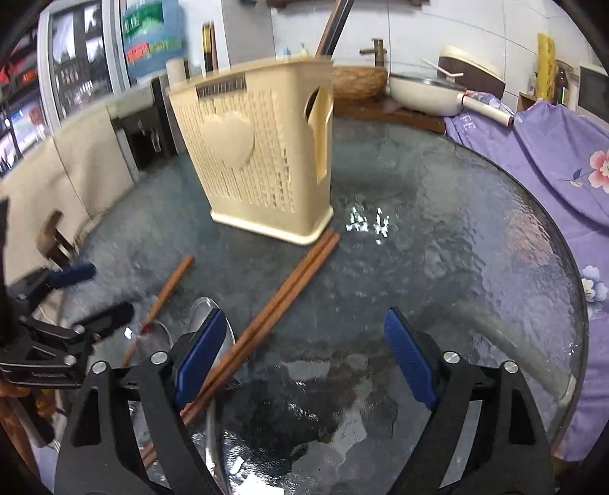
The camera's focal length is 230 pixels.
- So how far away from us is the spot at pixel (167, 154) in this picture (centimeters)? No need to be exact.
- The spot at pixel (167, 154) lies at roughly 79 centimeters from the camera.
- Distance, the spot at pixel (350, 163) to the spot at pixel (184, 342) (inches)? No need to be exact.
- The distance from the spot at pixel (350, 163) to the spot at pixel (184, 342) is 13 inches.
